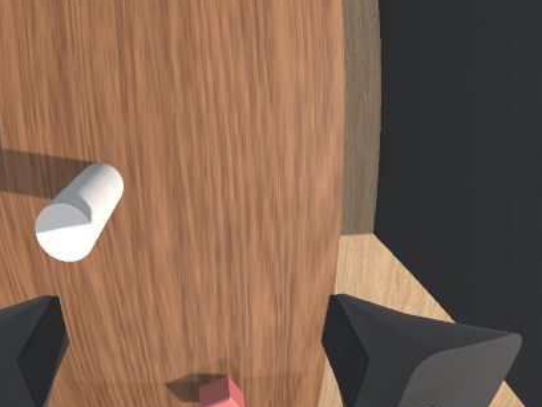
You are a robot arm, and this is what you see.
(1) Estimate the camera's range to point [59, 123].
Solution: 204 millimetres
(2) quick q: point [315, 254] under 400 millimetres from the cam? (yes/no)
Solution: yes
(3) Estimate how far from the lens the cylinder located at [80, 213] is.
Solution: 152 millimetres
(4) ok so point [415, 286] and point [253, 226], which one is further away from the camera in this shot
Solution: point [415, 286]
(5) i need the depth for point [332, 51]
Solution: 220 millimetres
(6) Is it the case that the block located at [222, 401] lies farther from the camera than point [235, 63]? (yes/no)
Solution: yes
